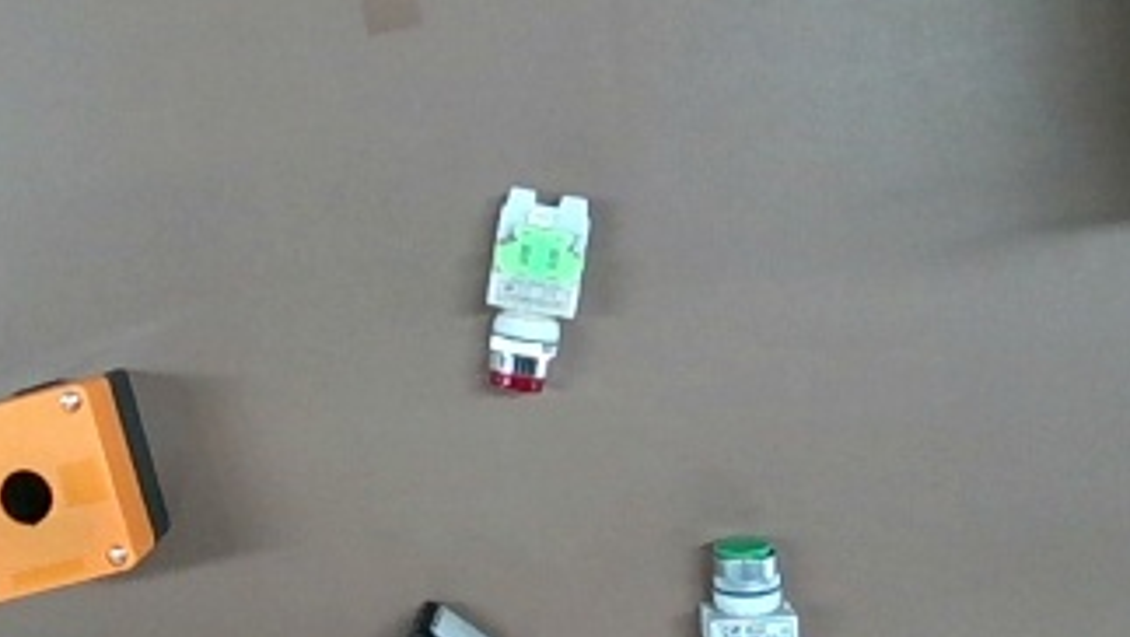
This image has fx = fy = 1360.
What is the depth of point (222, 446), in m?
0.594
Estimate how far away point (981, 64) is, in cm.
56.1
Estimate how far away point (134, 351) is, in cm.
59.1
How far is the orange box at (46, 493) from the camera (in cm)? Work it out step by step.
True size ≈ 7.7 cm
Edge pixels: (18, 395), (73, 583)
Size in pixels = √((73 - 18)² + (583 - 395)²) = 196 px
Depth = focal length × true size / size in pixels = 1360 × 7.7 / 196 = 53.4 cm
